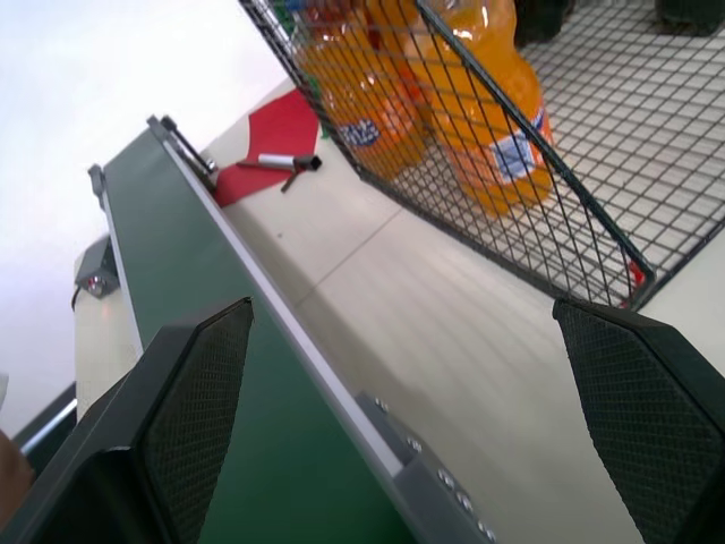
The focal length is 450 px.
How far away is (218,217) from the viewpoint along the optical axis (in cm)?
35.1

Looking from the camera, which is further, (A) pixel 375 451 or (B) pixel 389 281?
(B) pixel 389 281

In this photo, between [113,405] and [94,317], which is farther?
[94,317]

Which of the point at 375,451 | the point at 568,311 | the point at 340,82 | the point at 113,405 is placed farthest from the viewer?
the point at 340,82

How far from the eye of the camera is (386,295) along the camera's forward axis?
30.9 centimetres

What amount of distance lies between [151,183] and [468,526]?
448 mm

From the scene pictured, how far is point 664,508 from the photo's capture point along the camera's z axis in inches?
2.62

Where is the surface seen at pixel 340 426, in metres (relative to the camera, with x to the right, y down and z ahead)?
(-0.009, 0.060, 0.176)

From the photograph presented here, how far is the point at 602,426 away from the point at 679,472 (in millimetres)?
22

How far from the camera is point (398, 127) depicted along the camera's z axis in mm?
348

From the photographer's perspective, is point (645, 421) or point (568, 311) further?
point (568, 311)

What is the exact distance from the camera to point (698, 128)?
26.0 cm

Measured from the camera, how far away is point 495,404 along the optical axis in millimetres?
228

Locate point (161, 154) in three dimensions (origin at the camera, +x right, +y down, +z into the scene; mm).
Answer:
(-225, -133, 500)

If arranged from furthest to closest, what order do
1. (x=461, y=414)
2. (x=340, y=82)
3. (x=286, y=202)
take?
(x=286, y=202)
(x=340, y=82)
(x=461, y=414)

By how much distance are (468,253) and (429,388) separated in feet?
0.307

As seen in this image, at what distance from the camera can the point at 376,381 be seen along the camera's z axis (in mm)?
273

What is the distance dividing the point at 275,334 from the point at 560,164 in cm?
15.0

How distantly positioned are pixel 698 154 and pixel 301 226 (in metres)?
0.289

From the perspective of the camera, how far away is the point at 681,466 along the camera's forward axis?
63 millimetres

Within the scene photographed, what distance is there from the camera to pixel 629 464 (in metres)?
0.076

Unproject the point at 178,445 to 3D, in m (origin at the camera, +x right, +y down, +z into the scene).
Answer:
(-0.027, 0.025, 0.065)

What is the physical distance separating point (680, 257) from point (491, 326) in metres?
0.100
